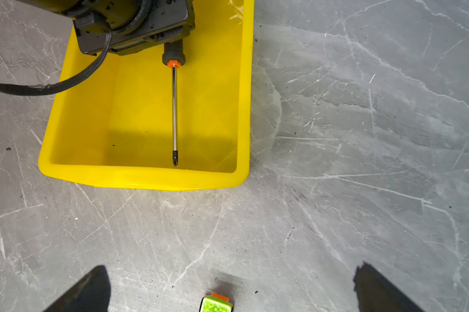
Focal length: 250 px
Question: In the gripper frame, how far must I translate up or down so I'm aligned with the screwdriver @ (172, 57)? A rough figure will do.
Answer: Up: 5 cm.

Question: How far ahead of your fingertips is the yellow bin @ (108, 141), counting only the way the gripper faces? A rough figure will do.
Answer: Around 19 cm.

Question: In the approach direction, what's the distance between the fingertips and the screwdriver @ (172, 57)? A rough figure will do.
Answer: Around 20 cm.

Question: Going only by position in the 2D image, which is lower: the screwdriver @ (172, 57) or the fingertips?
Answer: The fingertips.

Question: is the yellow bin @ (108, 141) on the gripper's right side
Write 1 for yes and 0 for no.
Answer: 0

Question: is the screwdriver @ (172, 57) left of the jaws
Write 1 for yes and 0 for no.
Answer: 1

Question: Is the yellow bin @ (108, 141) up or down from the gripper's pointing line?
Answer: Down.

